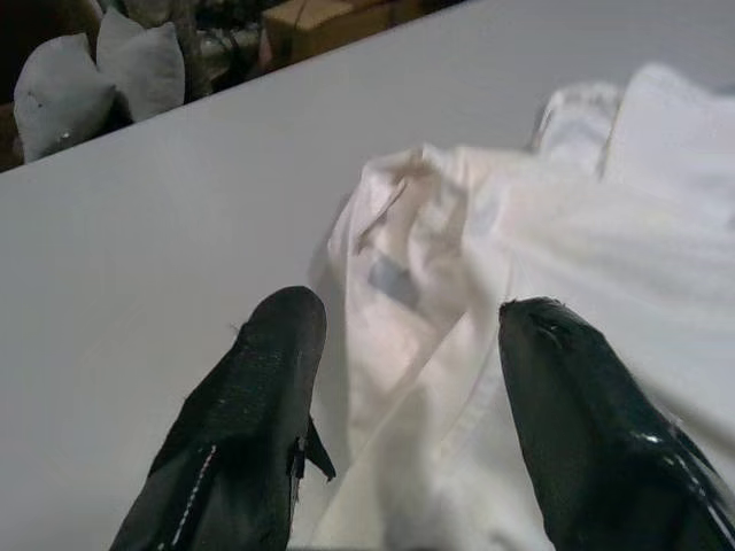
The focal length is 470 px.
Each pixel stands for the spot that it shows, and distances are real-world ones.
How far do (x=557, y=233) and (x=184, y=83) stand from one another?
948mm

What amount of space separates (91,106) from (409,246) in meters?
0.914

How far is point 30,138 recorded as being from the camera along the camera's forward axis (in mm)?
867

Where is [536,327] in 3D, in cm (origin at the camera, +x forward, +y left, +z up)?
(8.1, -3.0, -0.8)

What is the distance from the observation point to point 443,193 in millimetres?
260

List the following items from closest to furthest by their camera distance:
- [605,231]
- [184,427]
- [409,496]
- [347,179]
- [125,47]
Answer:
[184,427] < [409,496] < [605,231] < [347,179] < [125,47]

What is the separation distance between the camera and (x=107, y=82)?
2.956ft

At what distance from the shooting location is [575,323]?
3.08 inches

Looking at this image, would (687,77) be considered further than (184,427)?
Yes

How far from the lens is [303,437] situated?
0.243ft

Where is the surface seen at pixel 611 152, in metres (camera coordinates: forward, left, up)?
(0.279, -0.150, 0.079)

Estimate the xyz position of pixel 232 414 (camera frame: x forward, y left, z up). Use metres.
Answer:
(0.061, 0.018, -0.018)

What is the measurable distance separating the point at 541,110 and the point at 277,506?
329mm

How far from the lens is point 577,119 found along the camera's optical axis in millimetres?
309

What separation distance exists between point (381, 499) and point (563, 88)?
331 mm

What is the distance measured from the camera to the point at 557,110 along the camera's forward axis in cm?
32.0

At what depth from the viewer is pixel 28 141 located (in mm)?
869

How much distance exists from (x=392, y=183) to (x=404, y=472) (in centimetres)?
18.9

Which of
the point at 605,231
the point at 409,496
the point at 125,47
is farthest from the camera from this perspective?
the point at 125,47

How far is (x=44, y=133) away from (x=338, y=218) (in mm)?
878

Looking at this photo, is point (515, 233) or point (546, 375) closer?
point (546, 375)

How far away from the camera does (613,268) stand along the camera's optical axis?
21.4 centimetres

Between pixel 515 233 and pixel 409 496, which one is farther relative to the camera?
pixel 515 233
